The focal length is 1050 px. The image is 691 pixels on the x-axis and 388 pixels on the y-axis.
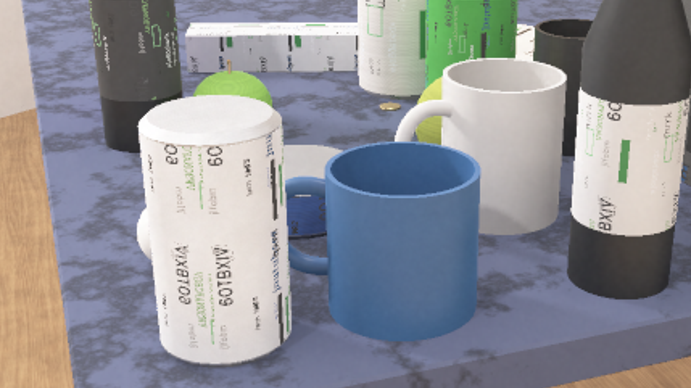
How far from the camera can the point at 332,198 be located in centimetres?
53.7

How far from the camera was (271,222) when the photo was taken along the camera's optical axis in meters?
0.508

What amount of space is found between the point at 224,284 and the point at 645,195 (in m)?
0.227

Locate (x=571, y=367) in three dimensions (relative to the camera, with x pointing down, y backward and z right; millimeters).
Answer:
(93, -549, 120)

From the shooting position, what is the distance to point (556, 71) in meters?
0.668

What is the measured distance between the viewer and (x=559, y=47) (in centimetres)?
76.1

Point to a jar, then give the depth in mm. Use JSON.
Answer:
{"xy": [393, 7], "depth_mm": 886}

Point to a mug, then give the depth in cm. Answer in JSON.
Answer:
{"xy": [397, 242], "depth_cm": 52.2}

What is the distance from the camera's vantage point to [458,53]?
827mm

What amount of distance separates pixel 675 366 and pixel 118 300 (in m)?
1.500

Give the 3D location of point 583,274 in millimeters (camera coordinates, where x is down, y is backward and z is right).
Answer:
(46, -585, 135)

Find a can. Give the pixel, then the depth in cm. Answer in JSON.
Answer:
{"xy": [218, 227], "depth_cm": 49.3}

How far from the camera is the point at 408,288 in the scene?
20.93 inches

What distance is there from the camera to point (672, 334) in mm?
562

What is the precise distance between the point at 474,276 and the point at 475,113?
123mm

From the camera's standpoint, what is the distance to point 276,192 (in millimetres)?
507
